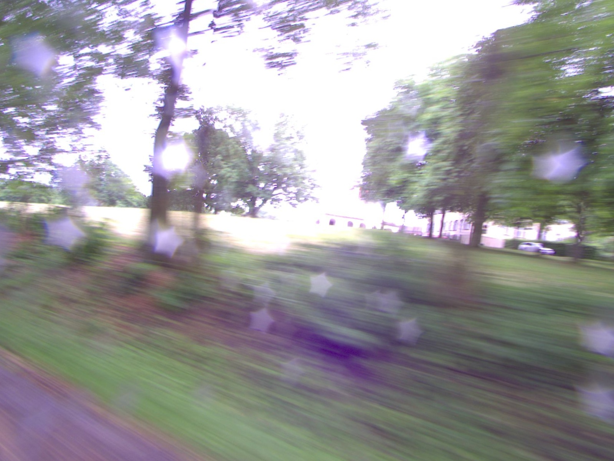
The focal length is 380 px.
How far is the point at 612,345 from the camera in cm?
376

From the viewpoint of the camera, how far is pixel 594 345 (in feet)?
11.8

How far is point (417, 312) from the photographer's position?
4565 mm

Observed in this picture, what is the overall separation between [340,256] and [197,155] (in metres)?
2.76

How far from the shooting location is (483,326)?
4.20 meters

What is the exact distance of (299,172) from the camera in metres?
74.8

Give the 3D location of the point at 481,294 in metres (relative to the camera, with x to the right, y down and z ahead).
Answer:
(2.11, 0.74, 4.41)

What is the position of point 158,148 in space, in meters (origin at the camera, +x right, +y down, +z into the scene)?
(-2.34, -1.25, 6.22)

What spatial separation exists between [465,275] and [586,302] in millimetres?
1368

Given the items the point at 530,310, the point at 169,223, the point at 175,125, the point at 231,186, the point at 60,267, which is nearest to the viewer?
the point at 530,310

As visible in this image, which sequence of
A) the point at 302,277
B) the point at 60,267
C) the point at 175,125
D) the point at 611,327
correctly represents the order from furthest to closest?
1. the point at 60,267
2. the point at 175,125
3. the point at 302,277
4. the point at 611,327

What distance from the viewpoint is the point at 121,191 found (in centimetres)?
1451

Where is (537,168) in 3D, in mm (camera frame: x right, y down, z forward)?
(3691, -962, 5854)

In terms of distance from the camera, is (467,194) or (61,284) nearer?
(467,194)

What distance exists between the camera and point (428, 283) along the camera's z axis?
525 cm

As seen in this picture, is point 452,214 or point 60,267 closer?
point 452,214

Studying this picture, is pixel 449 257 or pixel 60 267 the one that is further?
pixel 60 267

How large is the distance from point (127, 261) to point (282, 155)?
61434 millimetres

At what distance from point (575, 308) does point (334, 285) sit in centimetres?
296

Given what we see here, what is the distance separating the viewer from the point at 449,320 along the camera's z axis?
4.31 m

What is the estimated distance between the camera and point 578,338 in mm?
3718

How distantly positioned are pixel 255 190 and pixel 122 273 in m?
62.8

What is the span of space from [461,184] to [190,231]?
161 inches
